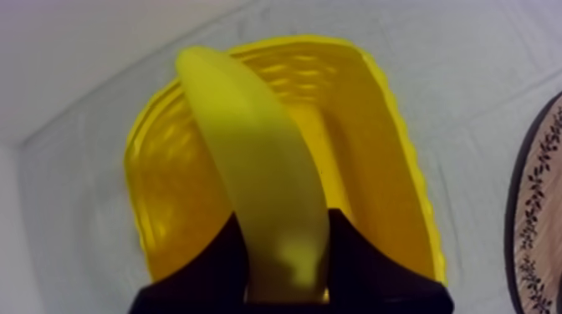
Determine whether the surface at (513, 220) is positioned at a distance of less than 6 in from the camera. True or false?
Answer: False
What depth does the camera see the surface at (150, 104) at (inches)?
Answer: About 8.1 in
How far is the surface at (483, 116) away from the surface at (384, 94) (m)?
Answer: About 0.173 m
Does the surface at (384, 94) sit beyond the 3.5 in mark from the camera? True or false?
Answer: True
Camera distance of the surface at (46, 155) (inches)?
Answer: About 14.8 in
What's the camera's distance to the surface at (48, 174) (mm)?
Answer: About 369 mm
